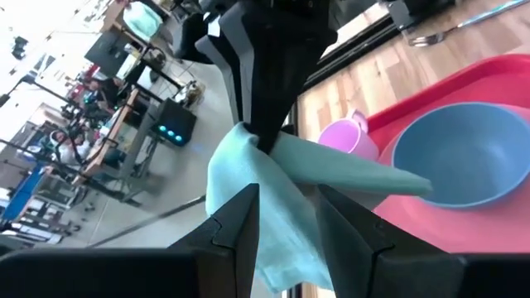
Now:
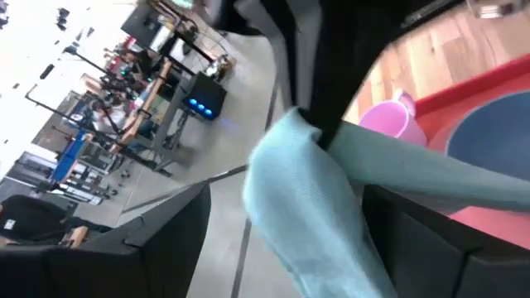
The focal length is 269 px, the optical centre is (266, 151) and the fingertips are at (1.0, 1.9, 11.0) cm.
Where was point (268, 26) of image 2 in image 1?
[219, 60]
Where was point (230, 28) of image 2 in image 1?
[193, 58]
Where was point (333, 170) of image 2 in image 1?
[271, 166]
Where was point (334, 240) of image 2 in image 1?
[280, 219]
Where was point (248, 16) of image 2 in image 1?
[203, 52]
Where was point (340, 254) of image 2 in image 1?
[288, 234]
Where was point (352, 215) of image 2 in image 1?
[296, 203]
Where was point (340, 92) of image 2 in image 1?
[276, 109]
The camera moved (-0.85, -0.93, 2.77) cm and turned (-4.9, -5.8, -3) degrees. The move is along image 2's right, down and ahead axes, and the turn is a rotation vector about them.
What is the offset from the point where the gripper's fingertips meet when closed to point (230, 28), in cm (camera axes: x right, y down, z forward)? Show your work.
Same point in image 1: (193, 58)
Lens distortion: small
Without the rotation = (193, 58) rotated by (4.9, 5.8, 3) degrees = (225, 31)
Shift in x = 225 - 230 = -5 px, too small to triangulate
Estimated depth ≈ 17.4 cm
Right of the camera = (x - centre x) · depth / focal length = (230 - 266) · 17.4 / 269 = -2.3 cm
Down from the camera = (y - centre y) · depth / focal length = (28 - 151) · 17.4 / 269 = -8.0 cm
From the fingertips = (right, down, depth) - fingertips = (-2.3, -8.0, 17.4) - (1.0, 1.9, 11.0) = (-3.3, -9.9, 6.4) cm
Is that point where the fingertips would close? no
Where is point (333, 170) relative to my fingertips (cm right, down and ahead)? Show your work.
Same point in image 1: (271, 166)
Lens distortion: small
Without the rotation = (271, 166) rotated by (4.9, 5.8, 3) degrees = (298, 144)
Shift in x = 298 - 333 = -35 px
Pixels from centre = 298 - 266 = 32 px
Depth = (focal length · move right - pixels from centre · move ahead) / shift = (269 · (-0.85) - 32 · 2.77) / (-35) = (-228.65 - 88.64) / (-35) = -317.29 / (-35) = 9.1 cm
Right of the camera = (x - centre x) · depth / focal length = (333 - 266) · 9.1 / 269 = 2.3 cm
Down from the camera = (y - centre y) · depth / focal length = (170 - 151) · 9.1 / 269 = 0.6 cm
From the fingertips = (right, down, depth) - fingertips = (2.3, 0.6, 9.1) - (1.0, 1.9, 11.0) = (1.3, -1.3, -1.9) cm
Is that point where the fingertips would close? no
